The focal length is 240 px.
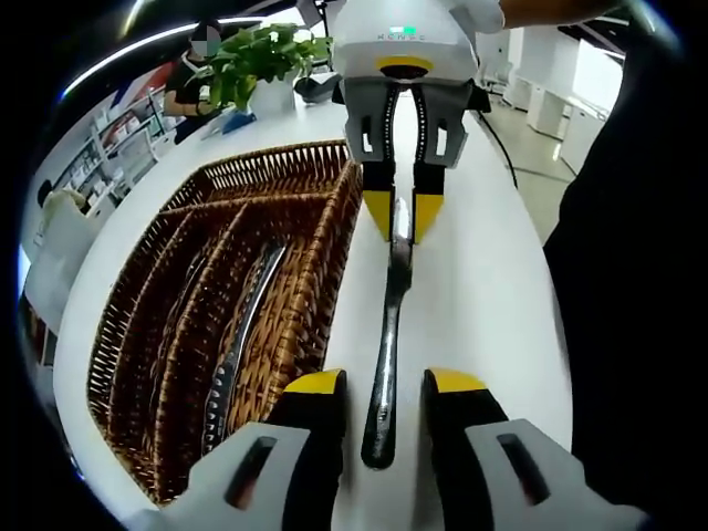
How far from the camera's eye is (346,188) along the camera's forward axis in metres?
0.18

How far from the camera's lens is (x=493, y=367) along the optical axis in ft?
0.43

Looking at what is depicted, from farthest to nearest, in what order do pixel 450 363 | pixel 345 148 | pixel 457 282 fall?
pixel 345 148 → pixel 457 282 → pixel 450 363

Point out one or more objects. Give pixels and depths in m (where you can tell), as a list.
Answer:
- brown wicker cutlery tray (321, 277): 0.139 m
- silver metal table knife (386, 343): 0.147 m
- green potted plant (260, 55)
- white counter (487, 299): 0.161 m

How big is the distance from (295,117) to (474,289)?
56.6cm

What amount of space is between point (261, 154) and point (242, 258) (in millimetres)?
145

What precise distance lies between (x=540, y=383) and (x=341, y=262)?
17.5 centimetres

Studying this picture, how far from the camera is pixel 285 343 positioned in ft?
0.32

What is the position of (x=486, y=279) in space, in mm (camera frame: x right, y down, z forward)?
(88, 6, 171)

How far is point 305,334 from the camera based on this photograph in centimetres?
11.6

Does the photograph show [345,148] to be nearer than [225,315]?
No

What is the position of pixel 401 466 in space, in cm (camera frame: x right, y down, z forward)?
(1.5, 11.6, 10.3)

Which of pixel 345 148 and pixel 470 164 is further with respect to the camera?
pixel 470 164

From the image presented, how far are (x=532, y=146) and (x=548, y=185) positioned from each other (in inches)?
34.45

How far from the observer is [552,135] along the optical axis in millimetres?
2096

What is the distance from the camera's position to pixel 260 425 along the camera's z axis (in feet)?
0.20

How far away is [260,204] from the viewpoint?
0.17 metres

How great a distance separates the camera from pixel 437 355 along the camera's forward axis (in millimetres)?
142
